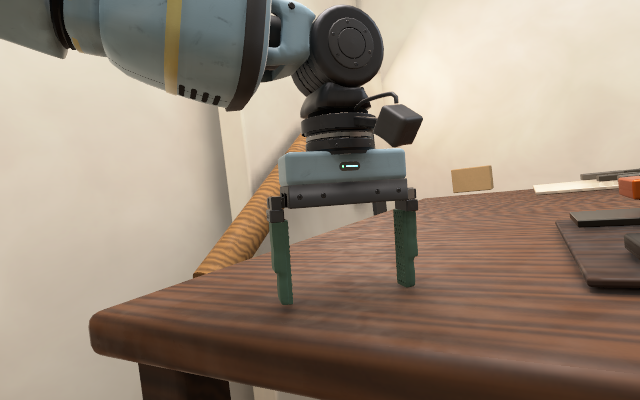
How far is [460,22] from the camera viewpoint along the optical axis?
7.419 ft

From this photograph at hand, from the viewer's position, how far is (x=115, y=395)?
2.968ft

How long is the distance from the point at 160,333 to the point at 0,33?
26.3cm

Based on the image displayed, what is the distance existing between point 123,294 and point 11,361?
0.821 feet

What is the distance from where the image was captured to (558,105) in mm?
2059

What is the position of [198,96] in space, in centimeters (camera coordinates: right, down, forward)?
(-10.0, -8.5, 30.5)

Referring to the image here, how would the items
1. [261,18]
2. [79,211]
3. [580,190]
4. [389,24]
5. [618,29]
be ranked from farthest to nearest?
[389,24] > [618,29] > [580,190] > [79,211] > [261,18]

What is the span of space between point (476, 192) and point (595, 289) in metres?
2.142

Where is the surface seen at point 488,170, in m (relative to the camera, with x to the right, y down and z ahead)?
(0.818, -0.143, 1.801)

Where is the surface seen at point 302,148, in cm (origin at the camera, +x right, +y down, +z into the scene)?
(-5.9, -17.3, 124.2)

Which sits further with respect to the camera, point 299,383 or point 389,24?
point 389,24

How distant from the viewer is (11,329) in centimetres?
73.8

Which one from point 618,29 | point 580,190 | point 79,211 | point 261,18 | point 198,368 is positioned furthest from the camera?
point 618,29

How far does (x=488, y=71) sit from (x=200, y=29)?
233.4 cm

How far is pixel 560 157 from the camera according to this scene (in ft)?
6.806

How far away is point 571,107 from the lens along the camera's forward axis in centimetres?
203.1

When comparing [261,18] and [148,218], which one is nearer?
[261,18]

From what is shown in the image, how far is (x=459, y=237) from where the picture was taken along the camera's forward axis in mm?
601

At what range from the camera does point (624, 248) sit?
365 millimetres

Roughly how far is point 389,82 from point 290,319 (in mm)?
2419

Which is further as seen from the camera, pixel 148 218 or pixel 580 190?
pixel 580 190

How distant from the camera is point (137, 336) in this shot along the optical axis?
0.359 meters

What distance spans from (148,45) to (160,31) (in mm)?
13
